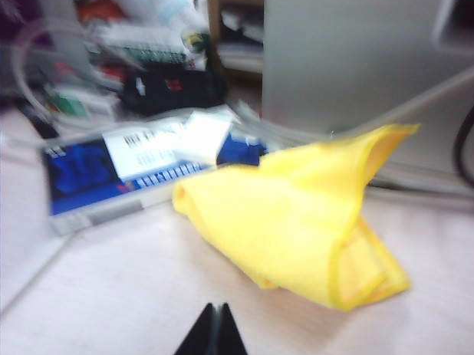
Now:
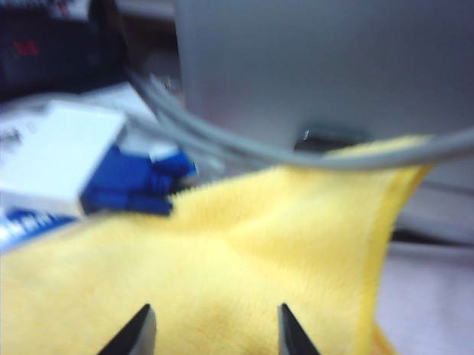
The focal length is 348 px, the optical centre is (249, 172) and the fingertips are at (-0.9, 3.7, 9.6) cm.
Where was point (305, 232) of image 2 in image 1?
[325, 172]
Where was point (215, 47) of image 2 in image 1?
[283, 84]
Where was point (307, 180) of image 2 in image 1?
[328, 148]
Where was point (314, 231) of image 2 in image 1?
[330, 171]
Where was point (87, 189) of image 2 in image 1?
[221, 150]
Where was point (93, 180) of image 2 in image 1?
[223, 146]
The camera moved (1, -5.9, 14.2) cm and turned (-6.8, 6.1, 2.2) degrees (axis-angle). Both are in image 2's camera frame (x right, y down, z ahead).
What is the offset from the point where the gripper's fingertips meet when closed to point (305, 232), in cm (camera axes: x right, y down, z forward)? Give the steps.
In image 1: (325, 172)
Lens distortion: small
Corrected for the turn = (325, 172) rotated by (6.8, -6.1, -2.2) degrees = (286, 129)
Shift in y = 129 − 232 = -103 px
Pixels from centre = 129 − 172 = -43 px
Depth = (focal length × move down − pixels from centre × move ahead) ÷ shift = (348 × (-5.9) − (-43) × 14.2) ÷ (-103) = (-2053.2 − (-610.6)) ÷ (-103) = -1442.6 ÷ (-103) = 14.0 cm
Right of the camera = (x − centre x) × depth ÷ focal length = (305 − 249) × 14.0 ÷ 348 = 2.3 cm
Down from the camera = (y − centre y) × depth ÷ focal length = (232 − 172) × 14.0 ÷ 348 = 2.4 cm
From the fingertips = (right, down, depth) − fingertips = (2.3, 2.4, 14.0) − (-0.9, 3.7, 9.6) = (3.2, -1.3, 4.4) cm
Between the fingers? no
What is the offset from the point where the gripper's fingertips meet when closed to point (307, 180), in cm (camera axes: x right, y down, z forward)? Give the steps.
In image 1: (328, 148)
Lens distortion: small
Corrected for the turn = (328, 148) rotated by (6.8, -6.1, -2.2) degrees = (289, 104)
Shift in y = 104 − 180 = -76 px
Pixels from centre = 104 − 172 = -68 px
Depth = (focal length × move down − pixels from centre × move ahead) ÷ shift = (348 × (-5.9) − (-68) × 14.2) ÷ (-76) = (-2053.2 − (-965.6)) ÷ (-76) = -1087.6 ÷ (-76) = 14.3 cm
Right of the camera = (x − centre x) × depth ÷ focal length = (307 − 249) × 14.3 ÷ 348 = 2.4 cm
Down from the camera = (y − centre y) × depth ÷ focal length = (180 − 172) × 14.3 ÷ 348 = 0.3 cm
From the fingertips = (right, down, depth) − fingertips = (2.4, 0.3, 14.3) − (-0.9, 3.7, 9.6) = (3.3, -3.4, 4.7) cm
Between the fingers? no
